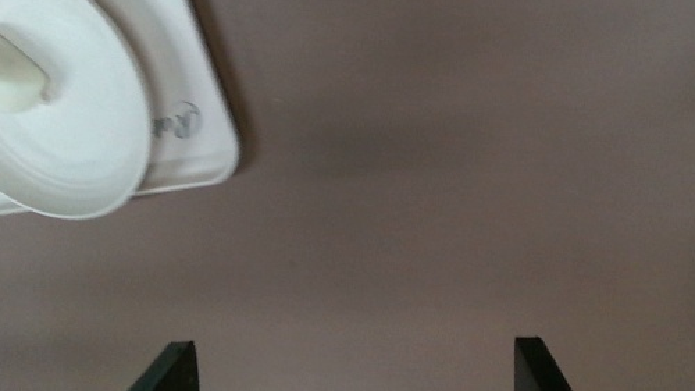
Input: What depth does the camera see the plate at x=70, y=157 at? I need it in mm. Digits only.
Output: 431
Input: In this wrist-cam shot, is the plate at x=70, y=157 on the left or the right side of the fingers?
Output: left
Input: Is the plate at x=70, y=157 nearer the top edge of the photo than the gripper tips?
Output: yes
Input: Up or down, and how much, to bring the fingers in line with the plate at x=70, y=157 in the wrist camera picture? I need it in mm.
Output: up 24
